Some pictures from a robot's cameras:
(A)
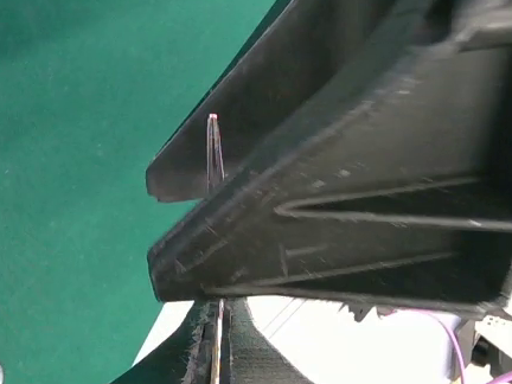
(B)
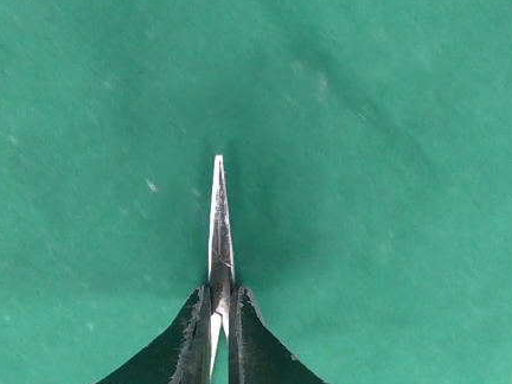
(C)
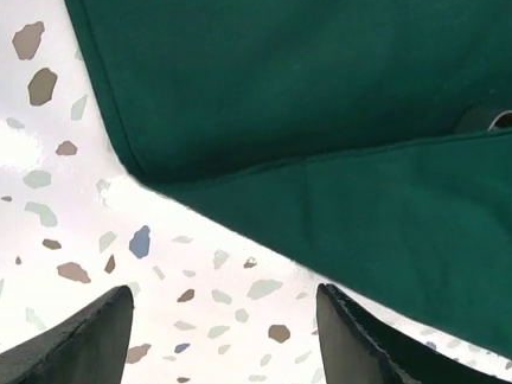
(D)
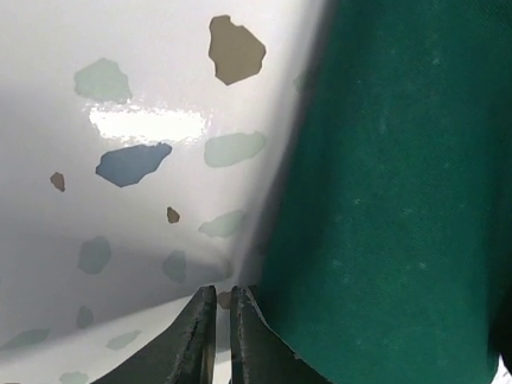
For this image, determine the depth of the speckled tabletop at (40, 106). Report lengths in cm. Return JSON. {"value_cm": 9.7}
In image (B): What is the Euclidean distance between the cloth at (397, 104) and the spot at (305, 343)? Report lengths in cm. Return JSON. {"value_cm": 9.6}
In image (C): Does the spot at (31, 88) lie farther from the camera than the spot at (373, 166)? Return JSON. {"value": false}
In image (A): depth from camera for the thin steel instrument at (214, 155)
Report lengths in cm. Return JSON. {"value_cm": 13.3}
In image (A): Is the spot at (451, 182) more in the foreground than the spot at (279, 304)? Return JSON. {"value": true}
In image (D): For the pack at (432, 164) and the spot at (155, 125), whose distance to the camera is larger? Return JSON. {"value": "pack at (432, 164)"}
